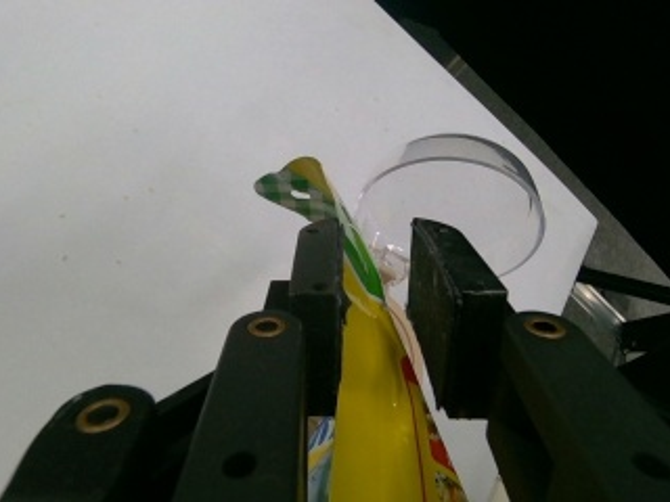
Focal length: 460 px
estimated depth of the surface at column 551, row 229	44.3 cm.
depth reading for the surface at column 128, row 132	30.3 cm.
d(the surface at column 336, row 235, the surface at column 614, row 252)	164.8 cm.
point-to-point distance the surface at column 551, row 229–the surface at column 128, row 132	38.1 cm.
nearest to cam (the surface at column 373, row 226|the surface at column 336, row 235)	The surface at column 336, row 235.
farthest of the surface at column 227, row 141 and the surface at column 614, row 252	The surface at column 614, row 252.
direct distance the surface at column 373, row 226–the surface at column 227, row 141	17.0 cm.
